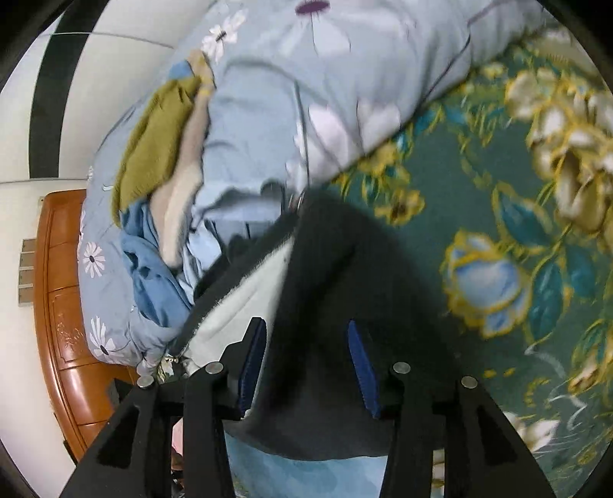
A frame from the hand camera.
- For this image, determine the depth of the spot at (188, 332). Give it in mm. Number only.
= 283
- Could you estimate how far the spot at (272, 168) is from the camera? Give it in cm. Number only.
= 21.6
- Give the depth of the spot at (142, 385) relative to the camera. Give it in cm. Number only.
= 6.1
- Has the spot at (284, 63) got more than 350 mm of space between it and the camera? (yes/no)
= no
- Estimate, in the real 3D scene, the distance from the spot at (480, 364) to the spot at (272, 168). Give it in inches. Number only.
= 10.1
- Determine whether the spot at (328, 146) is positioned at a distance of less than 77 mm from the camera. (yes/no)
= no
